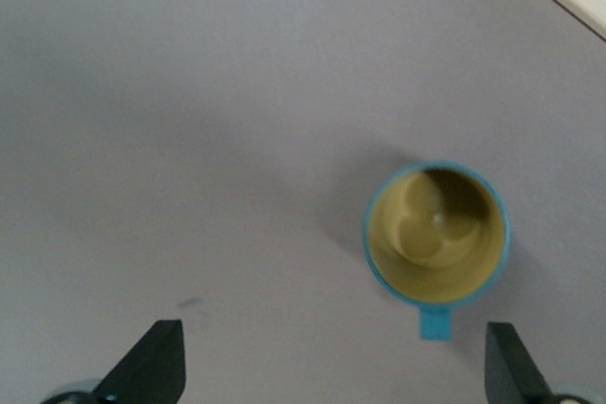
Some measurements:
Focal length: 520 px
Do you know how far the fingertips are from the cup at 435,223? 22.8 centimetres.
